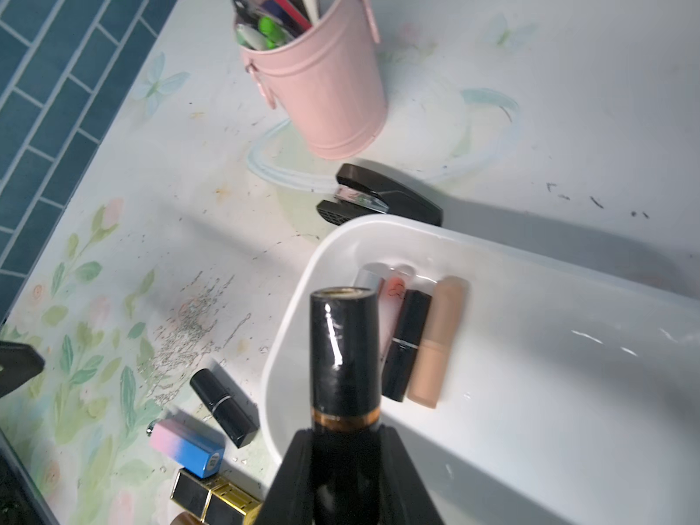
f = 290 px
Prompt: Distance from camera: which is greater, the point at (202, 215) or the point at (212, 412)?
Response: point at (202, 215)

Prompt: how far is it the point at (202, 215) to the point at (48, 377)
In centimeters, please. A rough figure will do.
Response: 28

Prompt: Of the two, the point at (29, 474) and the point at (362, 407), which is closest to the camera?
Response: point at (362, 407)

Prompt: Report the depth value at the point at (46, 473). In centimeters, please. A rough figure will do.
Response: 32

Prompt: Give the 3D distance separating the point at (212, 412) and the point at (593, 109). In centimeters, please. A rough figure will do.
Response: 39

